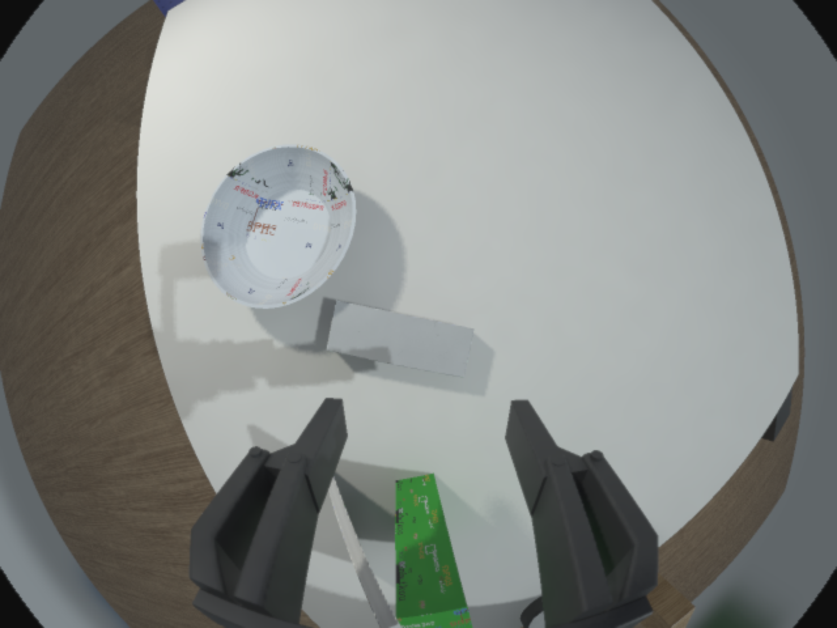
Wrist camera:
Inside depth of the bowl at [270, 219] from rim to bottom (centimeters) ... 3.3
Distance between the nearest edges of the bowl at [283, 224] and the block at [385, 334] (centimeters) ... 1.7
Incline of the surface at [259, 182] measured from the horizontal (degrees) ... 53
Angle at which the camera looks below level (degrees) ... 86
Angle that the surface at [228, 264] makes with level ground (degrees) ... 55
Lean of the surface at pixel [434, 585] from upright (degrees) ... 0
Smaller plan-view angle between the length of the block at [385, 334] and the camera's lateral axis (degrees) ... 12
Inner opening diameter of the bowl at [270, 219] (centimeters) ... 12.1
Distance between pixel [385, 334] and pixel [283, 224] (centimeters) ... 12.3
